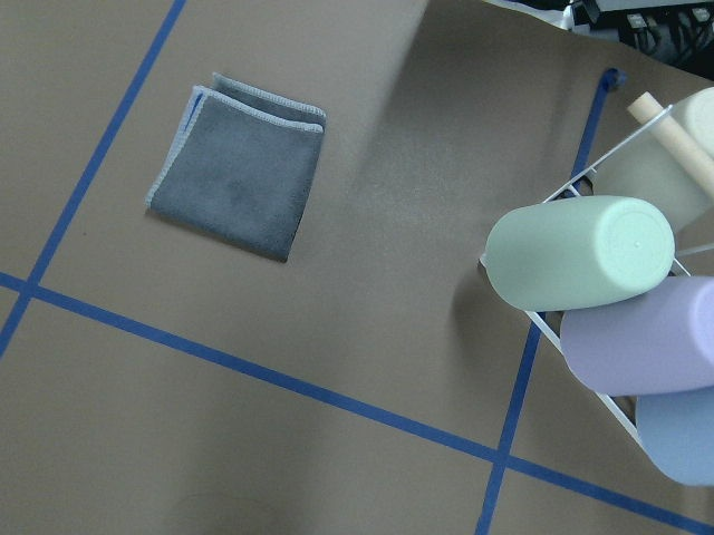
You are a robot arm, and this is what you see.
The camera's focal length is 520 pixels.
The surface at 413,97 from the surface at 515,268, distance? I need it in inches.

Roughly 8.3in.

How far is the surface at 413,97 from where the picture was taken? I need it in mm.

The depth is 472mm.

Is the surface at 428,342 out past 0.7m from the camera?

No

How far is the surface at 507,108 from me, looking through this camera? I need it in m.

It's 0.475m away.

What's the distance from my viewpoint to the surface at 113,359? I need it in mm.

405mm or so.

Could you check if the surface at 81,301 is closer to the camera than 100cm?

Yes

